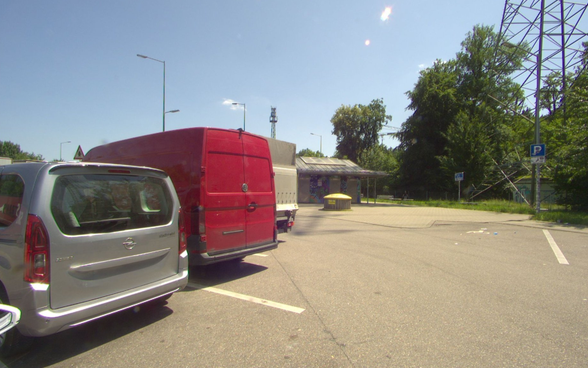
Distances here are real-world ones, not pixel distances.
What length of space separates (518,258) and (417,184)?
4940cm

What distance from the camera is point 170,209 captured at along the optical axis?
3961 mm

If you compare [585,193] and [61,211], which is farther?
[585,193]

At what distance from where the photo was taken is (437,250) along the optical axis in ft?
26.1

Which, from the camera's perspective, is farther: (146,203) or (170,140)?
(170,140)

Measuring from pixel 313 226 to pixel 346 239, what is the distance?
387cm

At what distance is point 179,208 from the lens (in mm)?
4036

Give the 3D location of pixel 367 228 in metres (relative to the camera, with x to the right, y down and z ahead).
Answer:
(3.02, 1.74, 12.71)

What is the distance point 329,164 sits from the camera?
3076cm

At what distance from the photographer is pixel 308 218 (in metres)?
16.8

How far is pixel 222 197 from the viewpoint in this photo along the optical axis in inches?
202

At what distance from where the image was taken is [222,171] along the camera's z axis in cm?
520

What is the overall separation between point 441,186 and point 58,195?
5172 centimetres

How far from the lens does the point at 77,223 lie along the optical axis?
122 inches

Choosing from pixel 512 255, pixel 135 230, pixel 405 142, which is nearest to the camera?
pixel 135 230

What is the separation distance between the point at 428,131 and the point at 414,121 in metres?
3.12

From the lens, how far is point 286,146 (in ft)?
30.2

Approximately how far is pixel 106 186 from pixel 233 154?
238 centimetres

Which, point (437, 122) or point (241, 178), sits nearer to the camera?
point (241, 178)

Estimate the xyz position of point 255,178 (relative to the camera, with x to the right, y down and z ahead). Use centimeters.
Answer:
(-70, -9, 579)

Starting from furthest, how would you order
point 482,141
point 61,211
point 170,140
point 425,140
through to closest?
1. point 425,140
2. point 482,141
3. point 170,140
4. point 61,211

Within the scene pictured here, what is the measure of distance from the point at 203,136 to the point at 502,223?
47.3 ft

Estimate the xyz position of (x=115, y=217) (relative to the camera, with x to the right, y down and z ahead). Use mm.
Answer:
(-1825, 334, 3216)
